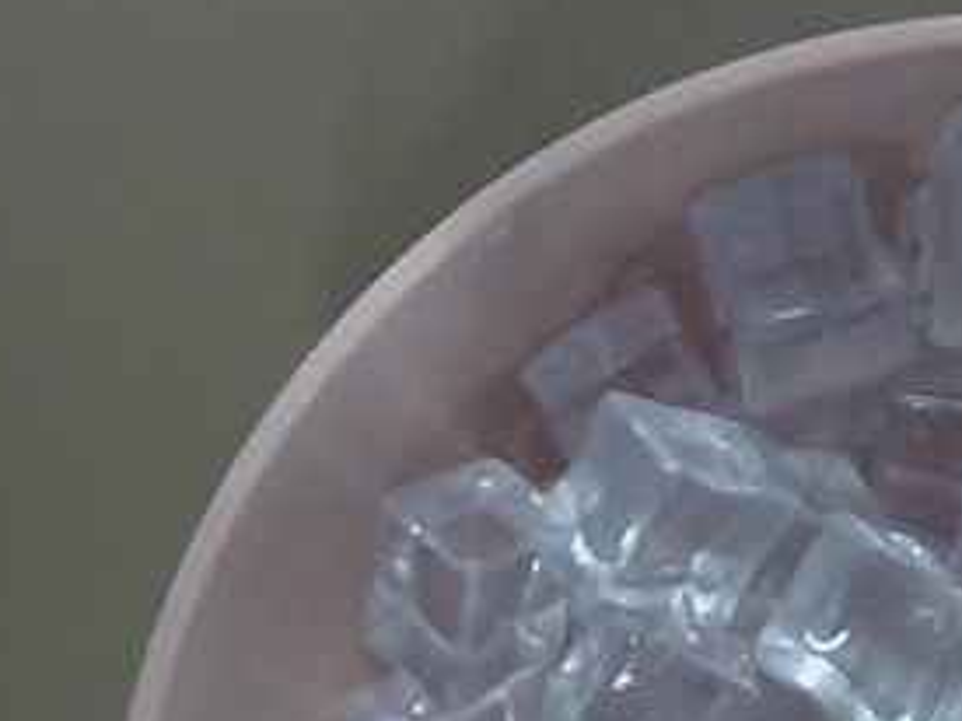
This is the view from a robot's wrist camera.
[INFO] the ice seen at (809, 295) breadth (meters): 0.02
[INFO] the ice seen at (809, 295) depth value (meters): 0.20
